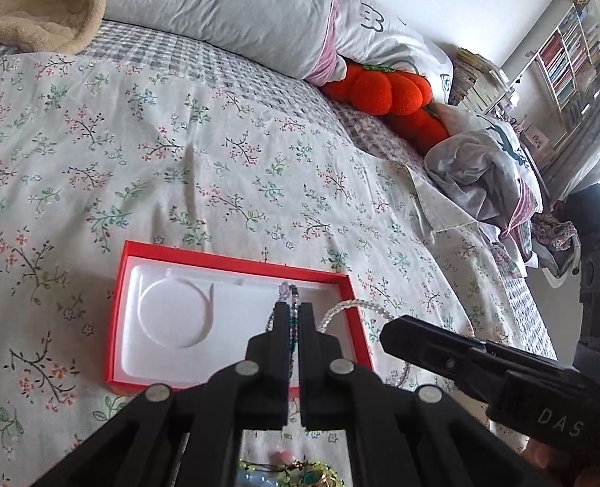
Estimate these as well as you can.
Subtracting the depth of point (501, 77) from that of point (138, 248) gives -0.72 metres.
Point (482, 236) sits 0.55 metres from the camera.
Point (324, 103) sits 0.68 metres from the camera.
